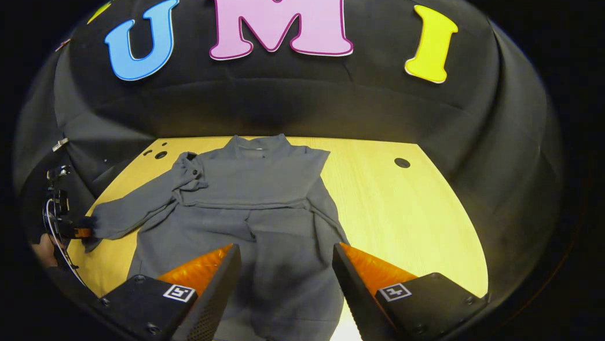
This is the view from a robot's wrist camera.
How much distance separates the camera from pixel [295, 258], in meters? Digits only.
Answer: 0.263
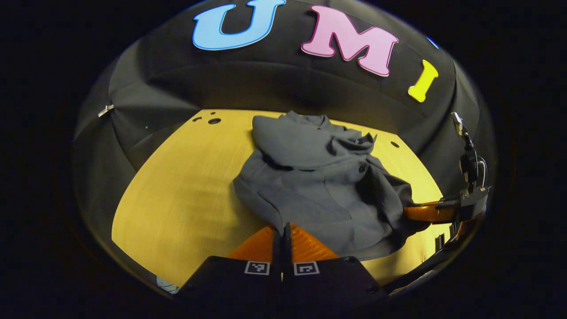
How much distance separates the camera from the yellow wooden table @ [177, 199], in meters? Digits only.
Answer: 0.235
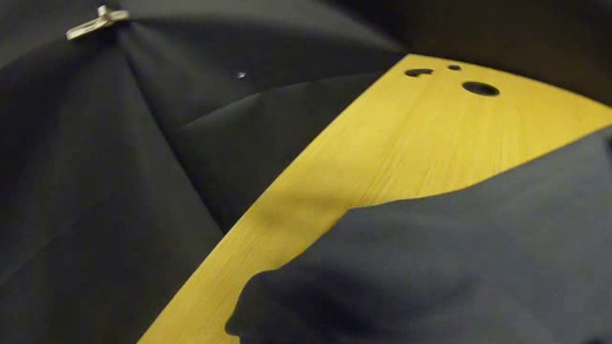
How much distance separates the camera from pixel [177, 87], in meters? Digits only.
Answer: 0.437
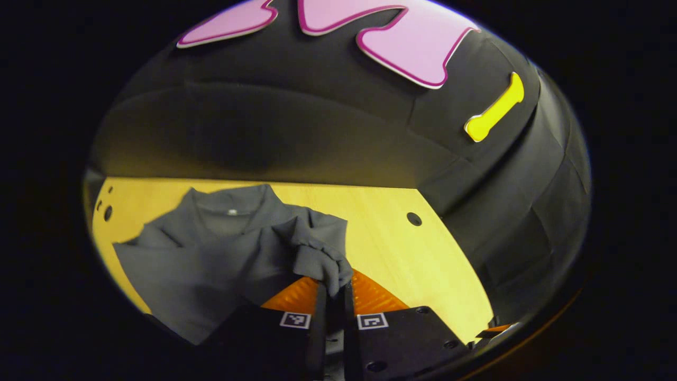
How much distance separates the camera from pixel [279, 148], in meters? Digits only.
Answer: 0.234
